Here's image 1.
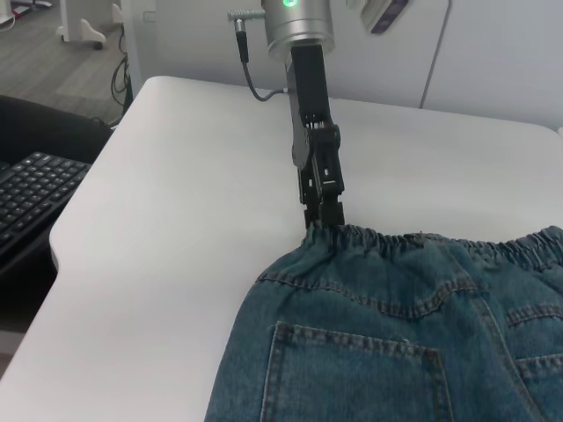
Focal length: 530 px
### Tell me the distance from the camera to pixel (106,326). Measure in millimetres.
369 mm

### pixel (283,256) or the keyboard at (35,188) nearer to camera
pixel (283,256)

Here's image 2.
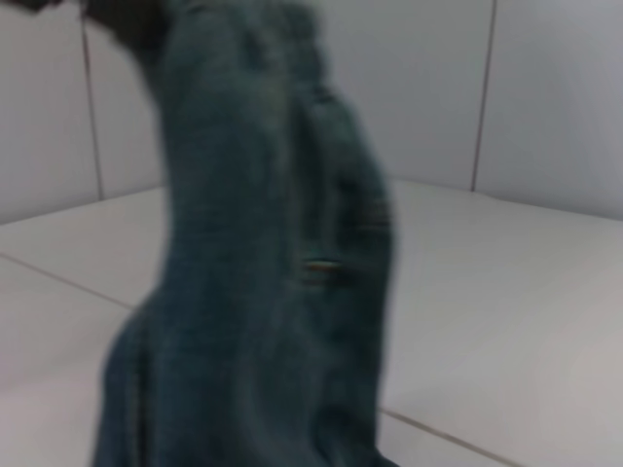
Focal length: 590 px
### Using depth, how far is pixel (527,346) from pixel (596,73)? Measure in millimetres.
435 mm

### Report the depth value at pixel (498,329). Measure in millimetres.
472 mm

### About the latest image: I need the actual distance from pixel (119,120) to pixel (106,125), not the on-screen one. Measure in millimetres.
19 mm

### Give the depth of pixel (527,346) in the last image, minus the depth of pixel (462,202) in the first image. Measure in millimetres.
-108 mm

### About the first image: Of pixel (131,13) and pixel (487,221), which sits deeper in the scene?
pixel (131,13)

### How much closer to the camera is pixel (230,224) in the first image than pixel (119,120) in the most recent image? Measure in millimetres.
273 mm

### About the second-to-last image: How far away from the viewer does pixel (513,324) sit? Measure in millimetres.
395 mm

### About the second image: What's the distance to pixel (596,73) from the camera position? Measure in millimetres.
725 mm

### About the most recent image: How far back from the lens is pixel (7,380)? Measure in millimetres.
392 mm

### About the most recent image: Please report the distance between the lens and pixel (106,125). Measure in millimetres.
744 mm

